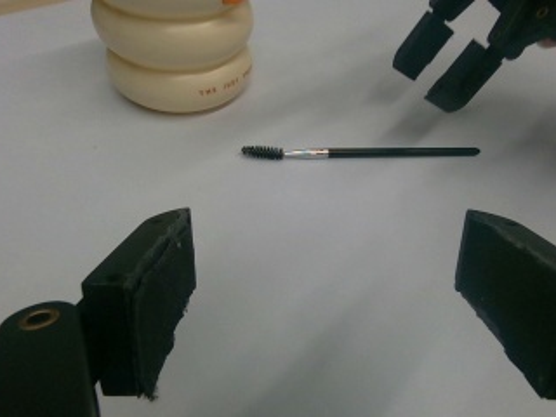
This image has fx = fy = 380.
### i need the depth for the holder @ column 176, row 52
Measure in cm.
23.6

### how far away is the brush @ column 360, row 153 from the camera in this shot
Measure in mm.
262

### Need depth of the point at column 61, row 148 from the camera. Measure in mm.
243

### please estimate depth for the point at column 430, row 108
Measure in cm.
31.1

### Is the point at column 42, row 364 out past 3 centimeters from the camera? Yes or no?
Yes.

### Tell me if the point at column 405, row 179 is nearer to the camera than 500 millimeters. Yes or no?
Yes.

